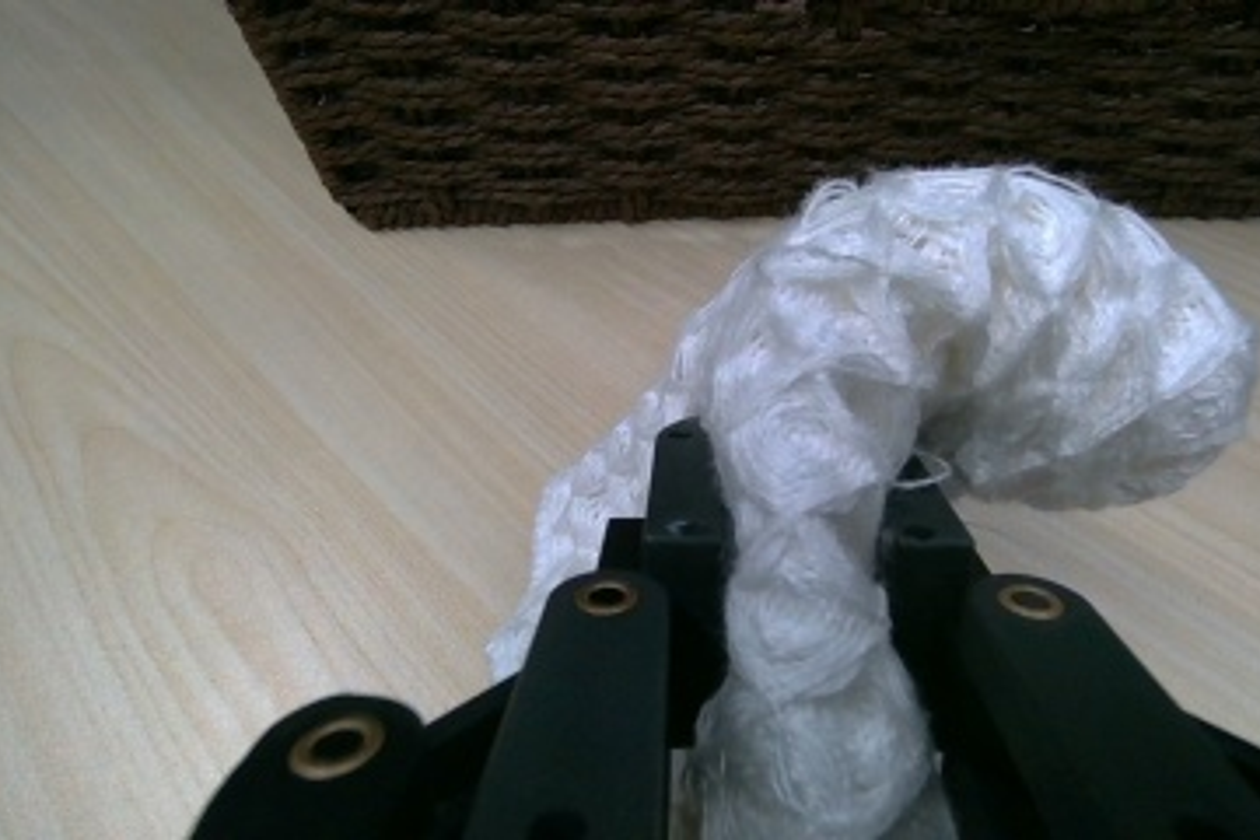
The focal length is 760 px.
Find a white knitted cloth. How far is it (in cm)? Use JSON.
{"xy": [964, 320], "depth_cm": 8.3}
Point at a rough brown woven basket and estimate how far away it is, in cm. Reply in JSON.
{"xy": [484, 113], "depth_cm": 19.0}
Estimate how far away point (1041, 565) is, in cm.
16.1
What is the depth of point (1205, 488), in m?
0.171
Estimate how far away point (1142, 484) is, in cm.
9.3
